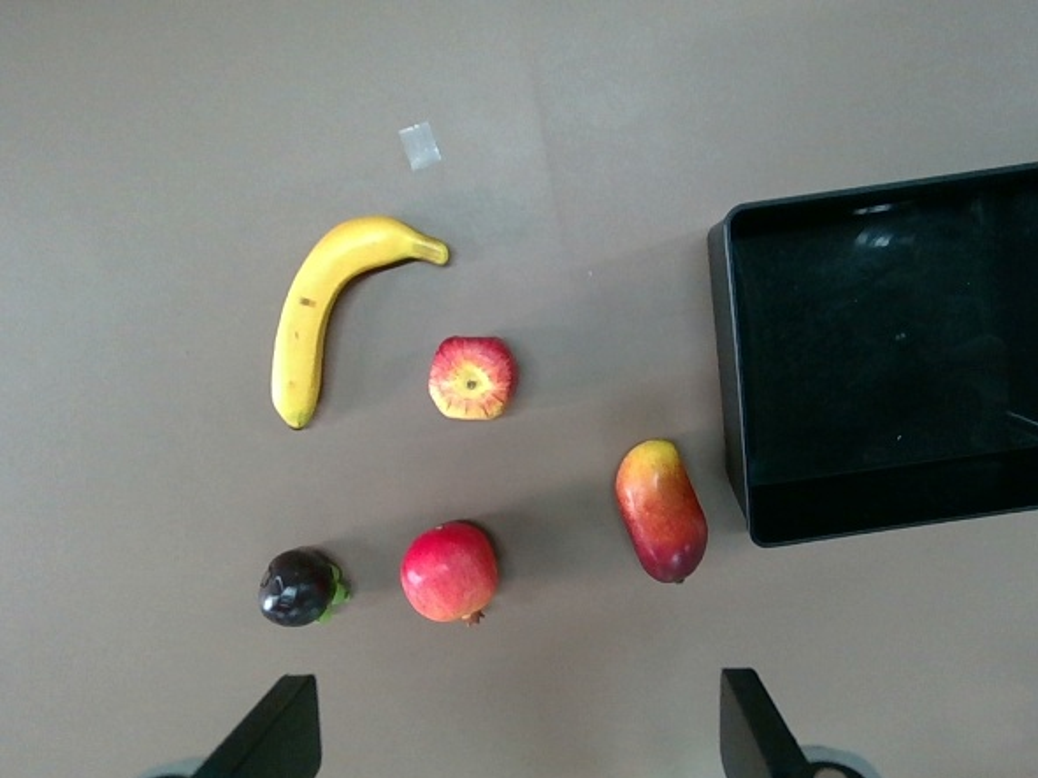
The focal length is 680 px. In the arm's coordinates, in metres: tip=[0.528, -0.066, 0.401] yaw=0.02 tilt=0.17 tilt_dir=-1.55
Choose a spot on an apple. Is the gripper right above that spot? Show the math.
Apple: pixel (471, 378)
Where the gripper would land: (553, 376)
Error right in the image ≈ -0.059 m
Error up in the image ≈ 0.011 m
Image right, in the arm's axes = (cos(yaw), sin(yaw)) = (cos(0.02), sin(0.02)) = (1.000, 0.020)
Image up, in the arm's axes = (-sin(yaw), cos(yaw)) = (-0.020, 1.000)
Move = error right * image right + error up * image up = -0.059 * (1.000, 0.020) + 0.011 * (-0.020, 1.000) = (-0.059, 0.010) m
Target = tip + move = (0.528, -0.066) + (-0.059, 0.010) = (0.469, -0.056) m
Distance to move = sqrt((-0.059)^2 + 0.010^2) = 0.060 m
Lined up (within 0.02 m)? 0.060 >= 0.02, so no
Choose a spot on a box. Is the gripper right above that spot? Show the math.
Box: pixel (729, 387)
Where the gripper would land: (553, 376)
Error right in the image ≈ 0.131 m
Error up in the image ≈ -0.001 m
Image right, in the arm's axes = (cos(yaw), sin(yaw)) = (cos(0.02), sin(0.02)) = (1.000, 0.020)
Image up, in the arm's axes = (-sin(yaw), cos(yaw)) = (-0.020, 1.000)
Move = error right * image right + error up * image up = 0.131 * (1.000, 0.020) + (-0.001) * (-0.020, 1.000) = (0.131, 0.002) m
Target = tip + move = (0.528, -0.066) + (0.131, 0.002) = (0.659, -0.064) m
Distance to move = sqrt(0.131^2 + 0.002^2) = 0.131 m
Lined up (within 0.02 m)? 0.131 >= 0.02, so no
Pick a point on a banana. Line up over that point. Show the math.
Banana: pixel (325, 308)
Where the gripper would land: (553, 376)
Error right in the image ≈ -0.171 m
Error up in the image ≈ 0.062 m
Image right, in the arm's axes = (cos(yaw), sin(yaw)) = (cos(0.02), sin(0.02)) = (1.000, 0.020)
Image up, in the arm's axes = (-sin(yaw), cos(yaw)) = (-0.020, 1.000)
Move = error right * image right + error up * image up = -0.171 * (1.000, 0.020) + 0.062 * (-0.020, 1.000) = (-0.172, 0.059) m
Target = tip + move = (0.528, -0.066) + (-0.172, 0.059) = (0.356, -0.007) m
Distance to move = sqrt((-0.172)^2 + 0.059^2) = 0.182 m
Lined up before the move (within 0.02 m)? 0.182 >= 0.02, so no
